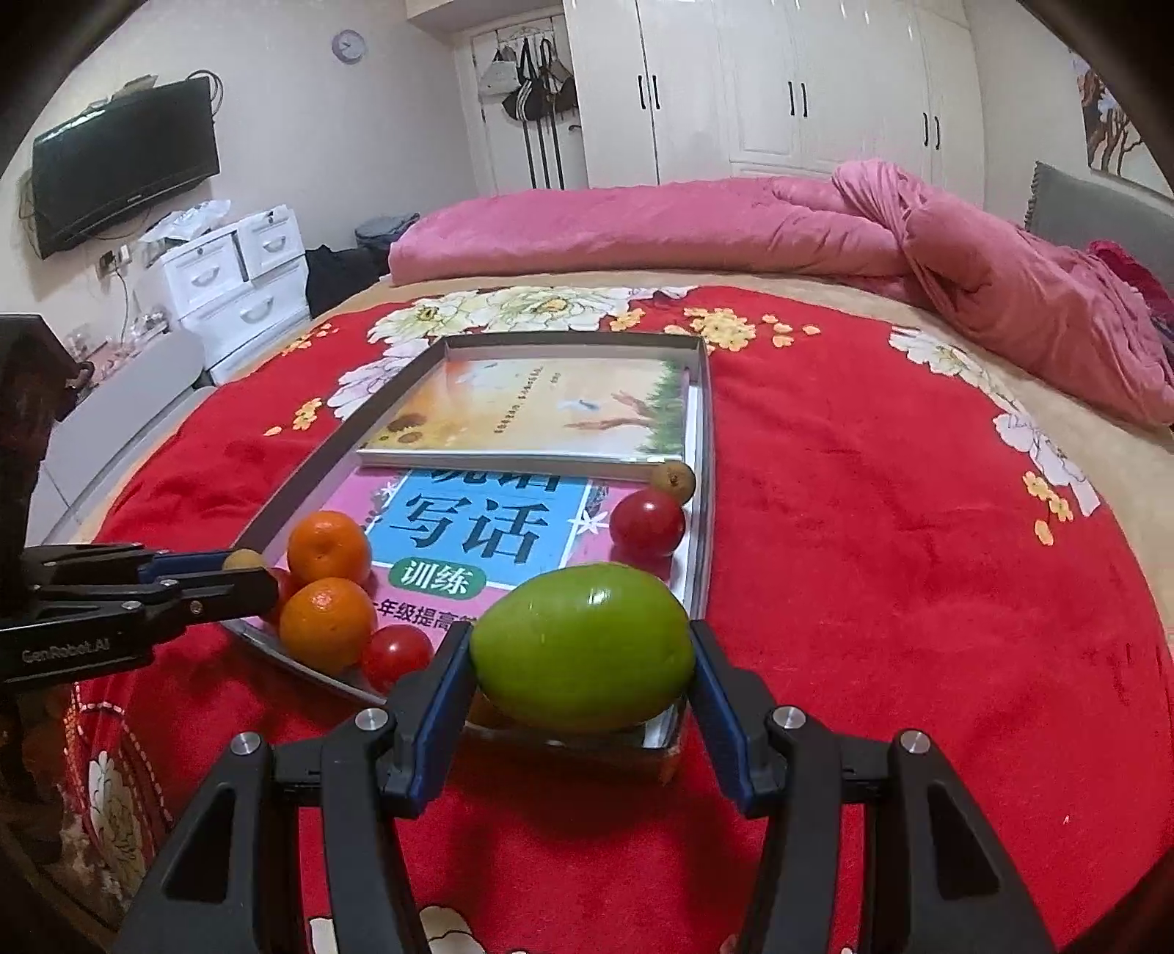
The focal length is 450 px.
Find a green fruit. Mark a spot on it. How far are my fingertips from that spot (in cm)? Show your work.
Where the fingertips would meet: pixel (586, 637), depth: about 12.9 cm
Green fruit: pixel (582, 648), depth: about 9.6 cm
Forward = object depth - fingertip depth = 9.6 - 12.9 = -3.3 cm
Right of the fingertips: about -0.1 cm
Down from the fingertips: about -0.7 cm
Distance = sqrt(forward^2 + right^2 + down^2) = sqrt((-3.3)^2 + (-0.1)^2 + (-0.7)^2) = 3.4 cm
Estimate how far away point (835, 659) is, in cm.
14.7
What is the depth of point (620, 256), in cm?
60.8
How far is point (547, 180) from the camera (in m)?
2.623
